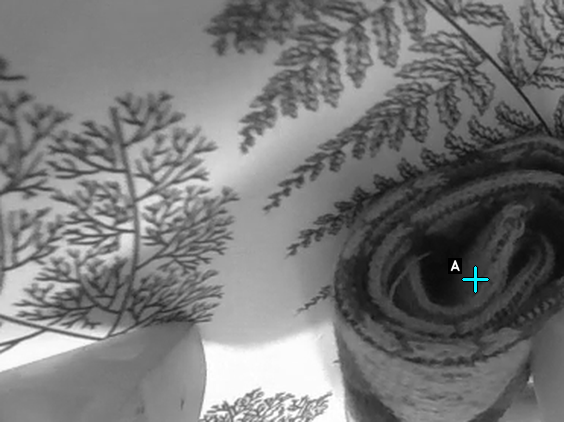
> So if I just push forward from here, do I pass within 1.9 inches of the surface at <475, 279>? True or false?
true
